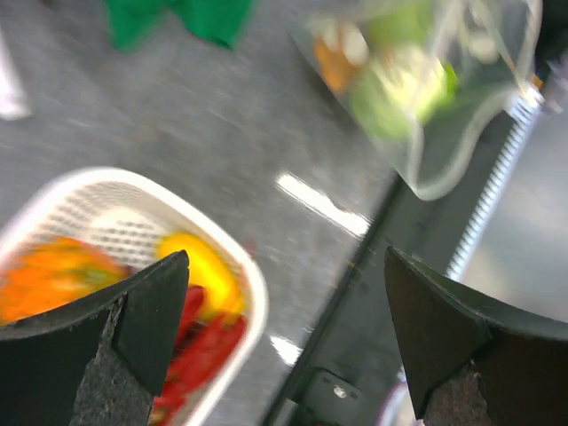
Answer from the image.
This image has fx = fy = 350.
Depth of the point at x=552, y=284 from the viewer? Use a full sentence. The distance from the camera to the point at x=552, y=284 is 499 millimeters.
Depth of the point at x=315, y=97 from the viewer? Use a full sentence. The distance from the camera to the point at x=315, y=97 is 464 millimeters.
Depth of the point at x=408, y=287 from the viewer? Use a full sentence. The distance from the camera to the point at x=408, y=287 is 117 millimeters.
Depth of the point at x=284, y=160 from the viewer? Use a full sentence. The distance from the camera to the point at x=284, y=160 is 449 millimeters.
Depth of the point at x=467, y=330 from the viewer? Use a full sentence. The distance from the camera to the point at x=467, y=330 is 79 millimeters.
